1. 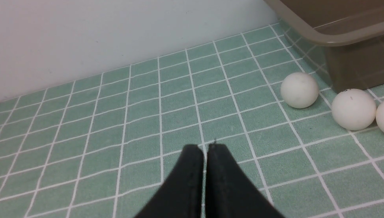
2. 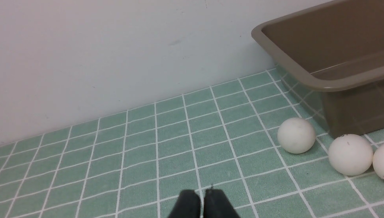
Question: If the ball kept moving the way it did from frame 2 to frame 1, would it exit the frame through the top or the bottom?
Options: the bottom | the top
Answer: the top

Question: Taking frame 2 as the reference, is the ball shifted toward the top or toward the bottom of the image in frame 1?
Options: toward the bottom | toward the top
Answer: toward the top

